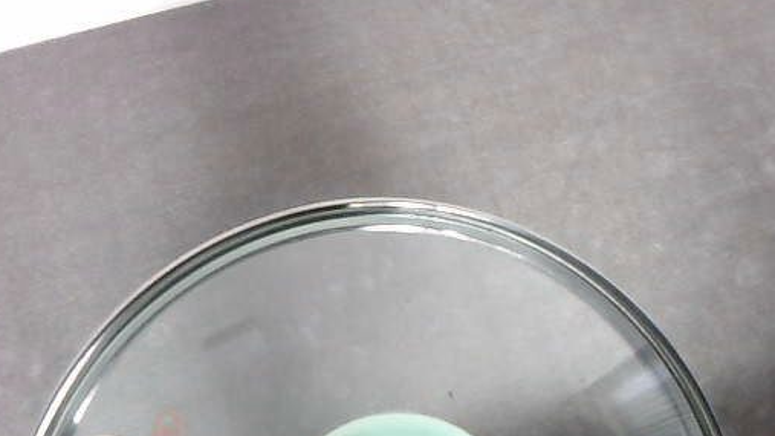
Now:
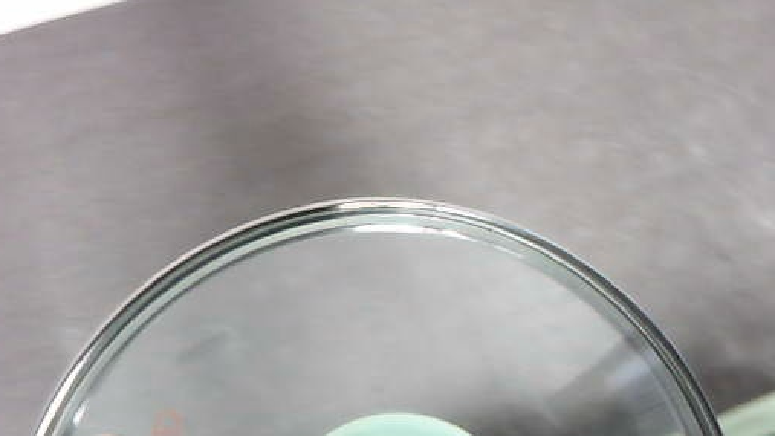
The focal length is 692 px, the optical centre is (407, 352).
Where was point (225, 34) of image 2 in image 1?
[299, 37]
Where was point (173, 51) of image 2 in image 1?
[248, 52]
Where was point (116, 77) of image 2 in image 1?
[192, 76]
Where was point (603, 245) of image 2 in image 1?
[675, 259]
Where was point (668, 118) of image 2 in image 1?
[743, 134]
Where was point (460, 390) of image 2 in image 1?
[530, 402]
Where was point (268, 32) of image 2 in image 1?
[342, 36]
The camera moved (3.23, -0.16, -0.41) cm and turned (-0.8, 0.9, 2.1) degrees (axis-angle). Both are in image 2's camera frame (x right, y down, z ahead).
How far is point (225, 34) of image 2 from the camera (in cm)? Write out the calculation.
Match in image 1: (299, 37)
Lens distortion: small
With the camera's turn undone = (299, 37) rotated by (0.8, -0.9, -2.1) degrees = (275, 29)
Shift in x = 275 - 225 = 50 px
Pixels from centre = 275 - 407 = -132 px
Depth = (focal length * move right - pixels from centre * move ahead) / shift = (692 * 3.23 - (-132) * (-0.41)) / 50 = (2235.16 - 54.12) / 50 = 2181.04 / 50 = 43.6 cm
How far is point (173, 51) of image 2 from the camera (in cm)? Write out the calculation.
Match in image 1: (248, 52)
Lens distortion: small
With the camera's turn undone = (248, 52) rotated by (0.8, -0.9, -2.1) degrees = (224, 46)
Shift in x = 224 - 173 = 51 px
Pixels from centre = 224 - 407 = -183 px
Depth = (focal length * move right - pixels from centre * move ahead) / shift = (692 * 3.23 - (-183) * (-0.41)) / 51 = (2235.16 - 75.03) / 51 = 2160.13 / 51 = 42.4 cm
